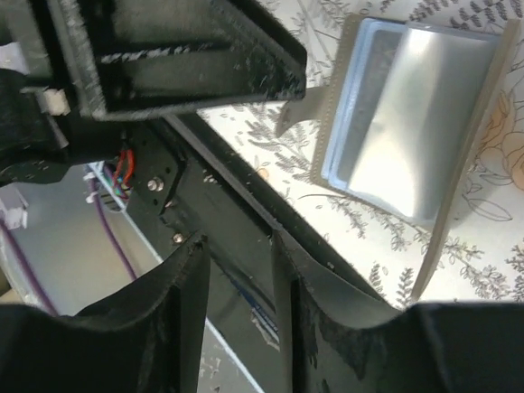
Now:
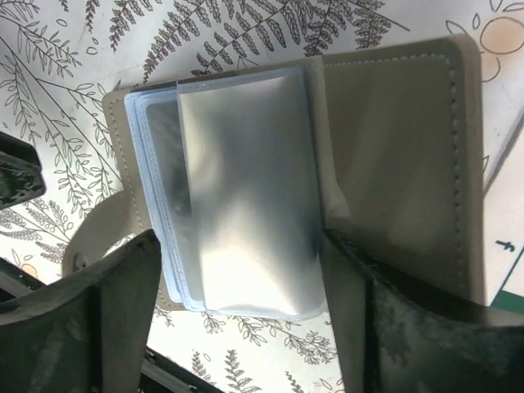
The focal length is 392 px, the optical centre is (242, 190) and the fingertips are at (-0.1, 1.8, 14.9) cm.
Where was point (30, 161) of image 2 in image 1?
[301, 64]
